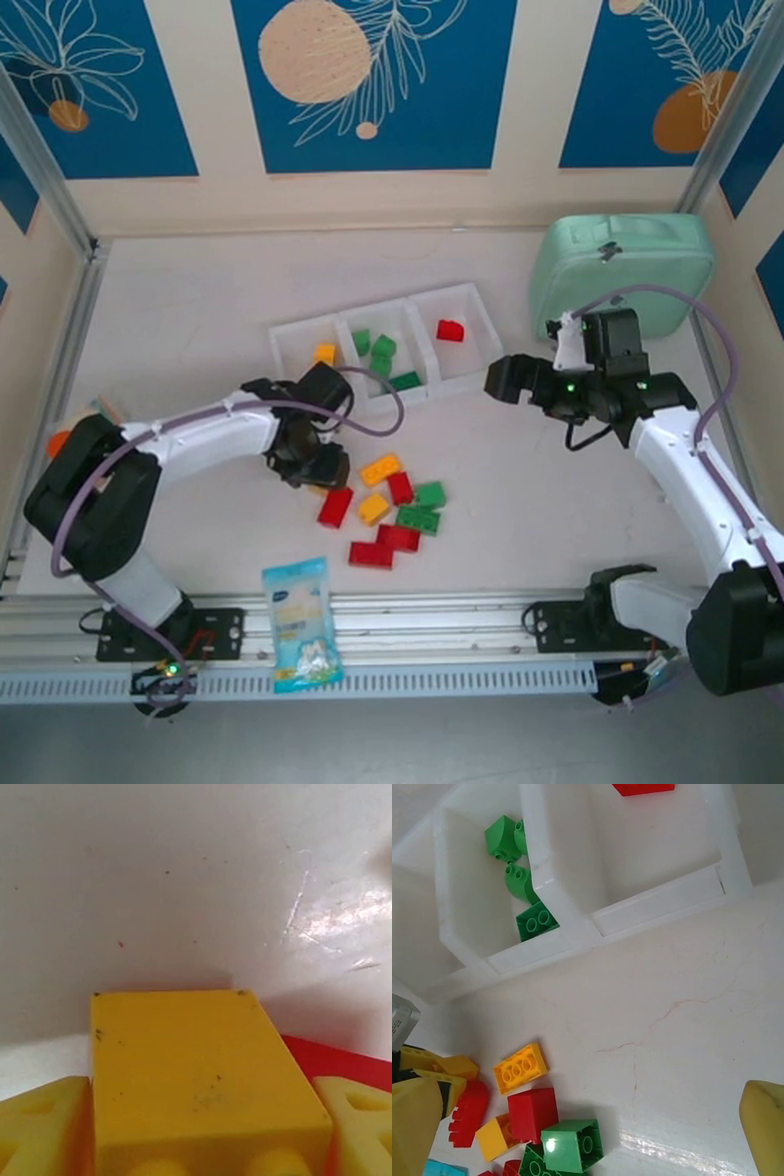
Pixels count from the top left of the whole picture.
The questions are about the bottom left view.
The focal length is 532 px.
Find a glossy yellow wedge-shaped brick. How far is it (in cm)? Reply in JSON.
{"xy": [193, 1051], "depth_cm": 8.3}
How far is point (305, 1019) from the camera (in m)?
0.11
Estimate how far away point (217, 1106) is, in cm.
7.1
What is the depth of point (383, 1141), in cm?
6.9
